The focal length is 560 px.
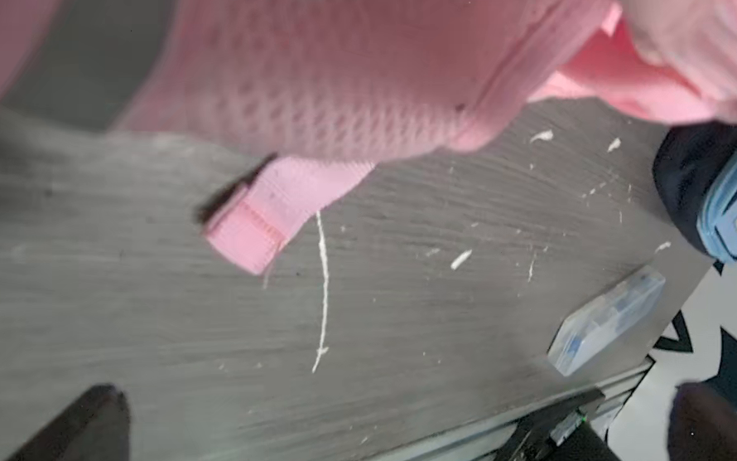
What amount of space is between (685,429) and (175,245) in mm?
111

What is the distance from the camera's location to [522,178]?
0.235m

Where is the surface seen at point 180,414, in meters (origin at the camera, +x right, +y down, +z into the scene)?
(-0.056, 0.049, 0.186)

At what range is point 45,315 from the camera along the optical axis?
0.131m

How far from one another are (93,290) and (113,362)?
1.04 inches

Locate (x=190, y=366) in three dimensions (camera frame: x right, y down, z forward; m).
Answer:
(-0.051, 0.034, 0.174)

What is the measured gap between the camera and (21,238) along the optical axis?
11.5cm

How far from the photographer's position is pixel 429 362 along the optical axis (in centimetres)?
28.9

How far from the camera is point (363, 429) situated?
0.933 ft

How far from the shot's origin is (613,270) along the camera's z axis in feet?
1.337

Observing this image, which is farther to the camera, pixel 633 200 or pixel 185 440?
pixel 633 200

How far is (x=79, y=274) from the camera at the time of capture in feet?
0.424

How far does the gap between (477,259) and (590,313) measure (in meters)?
0.198

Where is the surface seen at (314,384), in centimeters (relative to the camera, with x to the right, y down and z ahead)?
(-2.0, 5.1, 22.8)

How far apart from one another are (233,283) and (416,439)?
0.708 ft

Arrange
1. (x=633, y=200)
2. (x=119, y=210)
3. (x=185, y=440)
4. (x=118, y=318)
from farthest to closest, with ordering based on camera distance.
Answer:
(x=633, y=200)
(x=185, y=440)
(x=118, y=318)
(x=119, y=210)

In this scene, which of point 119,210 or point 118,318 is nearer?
point 119,210

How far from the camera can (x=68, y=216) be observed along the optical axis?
11.8 cm

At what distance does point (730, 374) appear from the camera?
28.96 inches

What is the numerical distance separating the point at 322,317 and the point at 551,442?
0.390m

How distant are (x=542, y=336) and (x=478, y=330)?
0.100 m

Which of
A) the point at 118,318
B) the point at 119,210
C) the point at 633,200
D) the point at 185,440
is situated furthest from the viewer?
the point at 633,200
